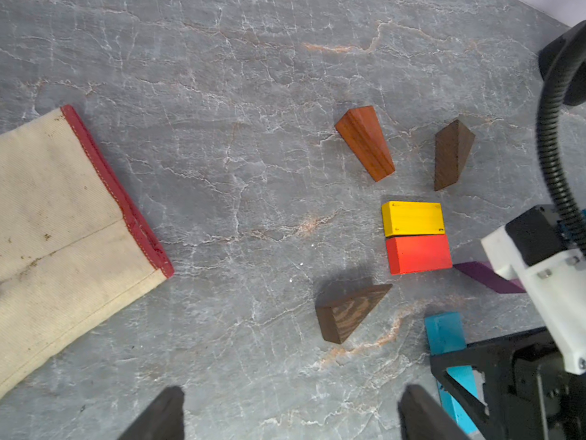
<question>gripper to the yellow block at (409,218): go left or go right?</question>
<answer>Right</answer>
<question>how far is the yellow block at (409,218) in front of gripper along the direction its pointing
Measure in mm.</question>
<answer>Roughly 200 mm</answer>
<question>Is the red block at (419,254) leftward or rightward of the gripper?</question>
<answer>Right</answer>
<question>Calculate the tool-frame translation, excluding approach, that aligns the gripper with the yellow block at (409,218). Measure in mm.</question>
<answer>Right: 113 mm, down: 40 mm</answer>
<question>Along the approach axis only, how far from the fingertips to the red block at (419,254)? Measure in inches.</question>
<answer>Roughly 7.1 in</answer>
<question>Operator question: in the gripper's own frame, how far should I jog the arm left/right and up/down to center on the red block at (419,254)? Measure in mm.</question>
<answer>Right: 120 mm, down: 64 mm</answer>
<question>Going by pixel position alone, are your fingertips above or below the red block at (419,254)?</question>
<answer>Below</answer>
